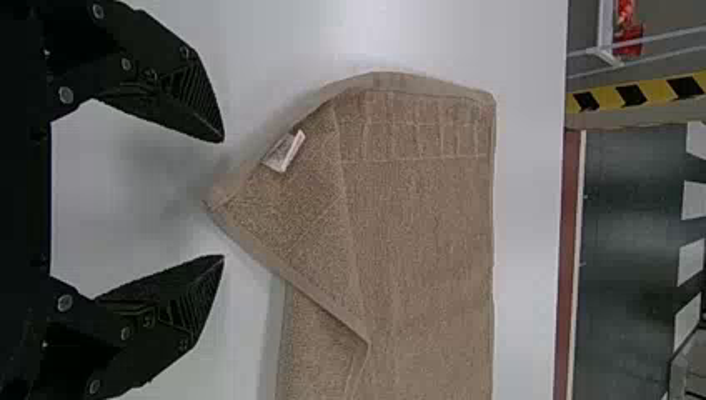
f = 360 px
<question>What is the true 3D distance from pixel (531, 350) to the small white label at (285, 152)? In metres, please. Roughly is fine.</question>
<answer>0.45 metres or so.</answer>
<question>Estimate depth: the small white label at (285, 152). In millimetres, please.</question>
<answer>Close to 232 millimetres.</answer>
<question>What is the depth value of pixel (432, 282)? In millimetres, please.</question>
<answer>Estimated at 335 millimetres.</answer>
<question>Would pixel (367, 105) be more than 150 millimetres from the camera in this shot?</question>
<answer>Yes</answer>
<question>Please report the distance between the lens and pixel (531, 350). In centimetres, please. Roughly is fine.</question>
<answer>Around 48 centimetres.</answer>
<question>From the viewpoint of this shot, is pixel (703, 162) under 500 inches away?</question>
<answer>Yes</answer>
